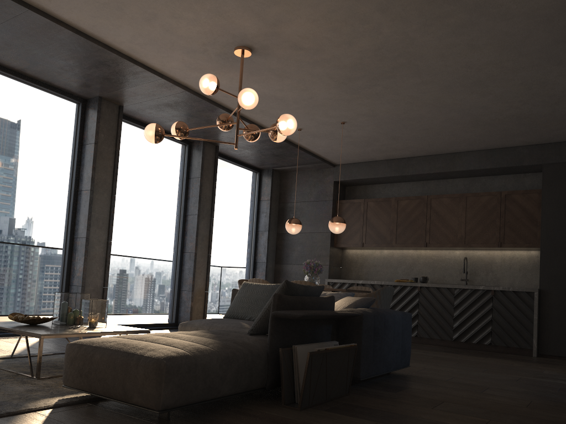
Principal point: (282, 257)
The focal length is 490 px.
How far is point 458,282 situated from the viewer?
315 inches

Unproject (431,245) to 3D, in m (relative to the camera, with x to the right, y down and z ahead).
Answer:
(2.42, -0.18, 7.97)

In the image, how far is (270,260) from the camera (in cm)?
937

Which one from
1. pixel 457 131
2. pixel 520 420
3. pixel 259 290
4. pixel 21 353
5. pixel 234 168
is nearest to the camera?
pixel 520 420

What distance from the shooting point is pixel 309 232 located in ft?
29.9

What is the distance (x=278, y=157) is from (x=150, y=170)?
233 centimetres

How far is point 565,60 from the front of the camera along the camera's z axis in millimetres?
4644

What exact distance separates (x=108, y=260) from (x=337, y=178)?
14.5 feet

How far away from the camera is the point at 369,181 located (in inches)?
346

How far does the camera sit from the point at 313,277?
664cm

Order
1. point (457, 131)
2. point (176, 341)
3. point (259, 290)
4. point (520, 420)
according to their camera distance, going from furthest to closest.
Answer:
point (457, 131), point (259, 290), point (520, 420), point (176, 341)

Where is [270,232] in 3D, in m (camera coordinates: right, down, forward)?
(-0.24, -0.47, 9.36)

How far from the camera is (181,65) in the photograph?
527 cm

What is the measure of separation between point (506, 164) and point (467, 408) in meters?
5.15

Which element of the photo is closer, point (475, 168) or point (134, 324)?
point (134, 324)

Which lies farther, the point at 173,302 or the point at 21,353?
the point at 173,302

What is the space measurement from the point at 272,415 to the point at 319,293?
1189mm

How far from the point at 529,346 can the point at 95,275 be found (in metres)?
5.94

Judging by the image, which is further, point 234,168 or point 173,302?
point 234,168

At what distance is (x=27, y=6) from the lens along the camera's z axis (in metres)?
4.24

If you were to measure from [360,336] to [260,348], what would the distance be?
0.94 metres

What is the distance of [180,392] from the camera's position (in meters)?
2.49

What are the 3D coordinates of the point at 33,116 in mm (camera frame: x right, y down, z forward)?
(-2949, -1659, 5781)
